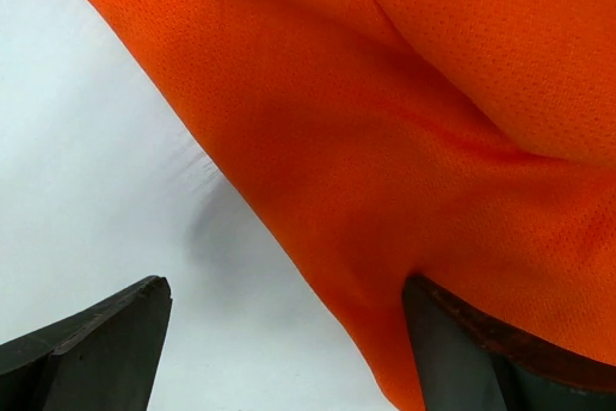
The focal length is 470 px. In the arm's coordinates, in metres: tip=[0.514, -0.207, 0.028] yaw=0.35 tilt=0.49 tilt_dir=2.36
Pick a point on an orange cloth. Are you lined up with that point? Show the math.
Orange cloth: pixel (451, 111)
Going straight down, the gripper lands at: (291, 270)
Offset right in the picture ≈ 0.045 m
Offset up in the picture ≈ 0.056 m
Picture right, in the arm's axes = (cos(yaw), sin(yaw)) = (cos(0.35), sin(0.35)) = (0.939, 0.343)
Picture up, in the arm's axes = (-sin(yaw), cos(yaw)) = (-0.343, 0.939)
Move = offset right × picture right + offset up × picture up = 0.045 × (0.939, 0.343) + 0.056 × (-0.343, 0.939) = (0.023, 0.068) m
Goal = tip + move = (0.514, -0.207) + (0.023, 0.068) = (0.537, -0.139) m
Length of the move = √(0.023² + 0.068²) = 0.072 m
Lined up (within 0.02 m)? 0.072 ≥ 0.02, so no
